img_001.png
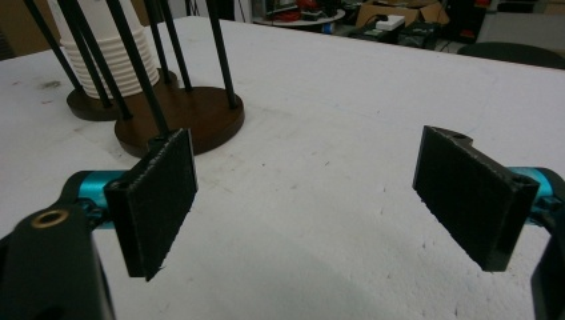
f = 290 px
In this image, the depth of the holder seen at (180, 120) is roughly 9.1 in.
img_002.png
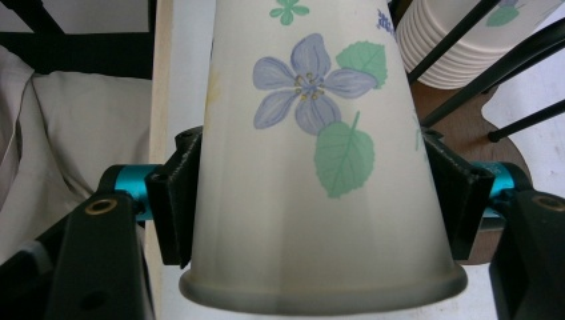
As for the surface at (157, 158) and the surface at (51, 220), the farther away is the surface at (51, 220).
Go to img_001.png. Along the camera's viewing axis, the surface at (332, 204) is 6.6 in out.
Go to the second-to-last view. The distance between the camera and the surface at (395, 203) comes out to 6.6 in.
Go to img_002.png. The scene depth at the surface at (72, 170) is 13.5 in.
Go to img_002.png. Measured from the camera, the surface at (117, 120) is 13.9 in away.
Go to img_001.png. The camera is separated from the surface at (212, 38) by 17.4 in.
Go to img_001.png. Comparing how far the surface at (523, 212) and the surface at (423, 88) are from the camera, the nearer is the surface at (523, 212).
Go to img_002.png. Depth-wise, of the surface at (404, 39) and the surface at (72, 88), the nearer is the surface at (404, 39).
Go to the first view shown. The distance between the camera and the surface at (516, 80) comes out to 11.2 in.
